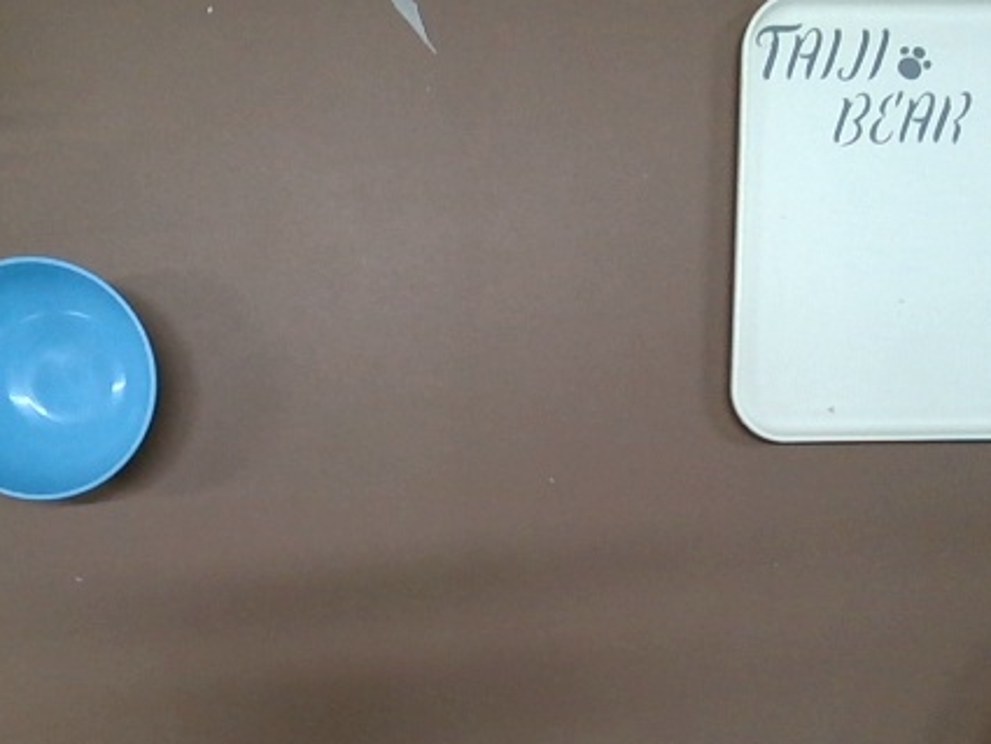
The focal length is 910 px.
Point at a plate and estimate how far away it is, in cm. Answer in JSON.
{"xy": [933, 206], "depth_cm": 54.2}
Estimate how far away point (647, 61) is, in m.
0.530
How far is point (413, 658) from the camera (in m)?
0.571
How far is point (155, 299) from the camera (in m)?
0.541
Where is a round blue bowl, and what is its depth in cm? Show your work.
Pixel: (38, 376)
Edges: (36, 257), (36, 497)
Span in the image = 497 - 257 = 240 px
Real span ≈ 13.6 cm
Distance = focal length · real span / span in the image = 910 · 13.6 / 240 = 51.6 cm
